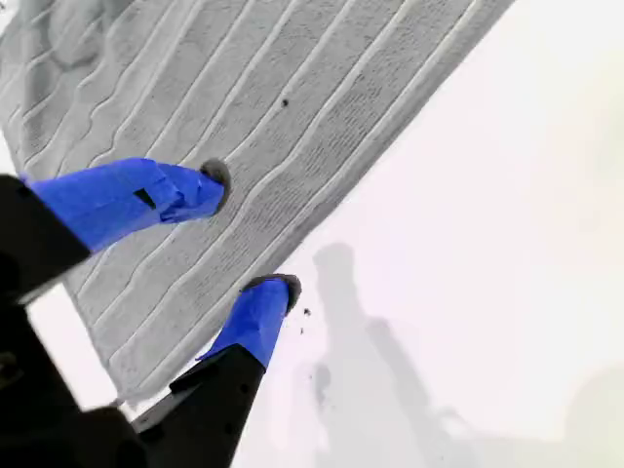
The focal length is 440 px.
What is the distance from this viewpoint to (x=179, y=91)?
0.236m

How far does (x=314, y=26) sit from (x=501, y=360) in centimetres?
16.0

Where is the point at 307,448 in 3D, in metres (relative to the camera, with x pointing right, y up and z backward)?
(-0.004, -0.099, -0.204)

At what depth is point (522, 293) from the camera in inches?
6.36

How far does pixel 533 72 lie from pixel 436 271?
82 mm

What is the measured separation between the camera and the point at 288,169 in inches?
8.20

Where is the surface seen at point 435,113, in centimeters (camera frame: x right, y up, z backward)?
(4.9, 4.9, -18.0)

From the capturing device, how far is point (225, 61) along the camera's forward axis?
0.727 feet

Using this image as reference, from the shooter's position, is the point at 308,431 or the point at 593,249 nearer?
the point at 593,249

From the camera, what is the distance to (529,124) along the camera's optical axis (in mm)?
163

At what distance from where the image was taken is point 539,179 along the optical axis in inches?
6.33

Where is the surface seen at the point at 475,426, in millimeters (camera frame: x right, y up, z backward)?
(60, -73, -167)

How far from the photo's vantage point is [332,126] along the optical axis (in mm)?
196

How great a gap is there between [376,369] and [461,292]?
0.163 ft

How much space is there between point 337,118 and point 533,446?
0.148 meters

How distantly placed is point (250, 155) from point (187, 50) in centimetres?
6.8

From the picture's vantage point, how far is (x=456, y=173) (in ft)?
0.580

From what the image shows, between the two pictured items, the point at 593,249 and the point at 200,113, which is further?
the point at 200,113

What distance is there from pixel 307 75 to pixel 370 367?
13.3 cm

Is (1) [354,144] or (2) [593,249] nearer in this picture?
(2) [593,249]

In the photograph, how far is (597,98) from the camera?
15.1cm
